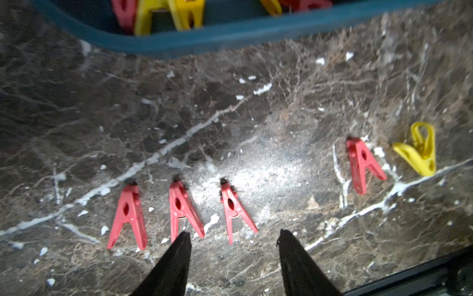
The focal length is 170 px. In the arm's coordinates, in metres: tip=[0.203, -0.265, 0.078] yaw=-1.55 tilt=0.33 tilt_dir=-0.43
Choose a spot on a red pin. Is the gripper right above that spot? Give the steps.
Red pin: at (234, 209)
Going straight down, the gripper lands at: (223, 193)
Gap right in the picture ≈ 0.010 m
Gap up in the picture ≈ -0.015 m
Picture right, in the arm's axes = (cos(yaw), sin(yaw)) = (cos(-1.55), sin(-1.55)) = (0.021, -1.000)
Picture up, in the arm's axes = (-sin(yaw), cos(yaw)) = (1.000, 0.021)
Move = gap right × picture right + gap up × picture up = 0.010 × (0.021, -1.000) + (-0.015) × (1.000, 0.021) = (-0.015, -0.010) m
Goal = tip + move = (0.203, -0.265) + (-0.015, -0.010) = (0.188, -0.275) m
Distance to move = √((-0.015)² + (-0.010)²) = 0.018 m
Lined up (within 0.02 m)? 0.018 < 0.02, so yes
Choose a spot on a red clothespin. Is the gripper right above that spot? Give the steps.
Red clothespin: at (128, 214)
Going straight down, the gripper lands at: (223, 193)
Gap right in the picture ≈ -0.080 m
Gap up in the picture ≈ -0.011 m
Picture right, in the arm's axes = (cos(yaw), sin(yaw)) = (cos(-1.55), sin(-1.55)) = (0.021, -1.000)
Picture up, in the arm's axes = (-sin(yaw), cos(yaw)) = (1.000, 0.021)
Move = gap right × picture right + gap up × picture up = -0.080 × (0.021, -1.000) + (-0.011) × (1.000, 0.021) = (-0.013, 0.080) m
Goal = tip + move = (0.203, -0.265) + (-0.013, 0.080) = (0.190, -0.185) m
Distance to move = √((-0.013)² + 0.080²) = 0.081 m
Lined up (within 0.02 m)? 0.081 ≥ 0.02, so no
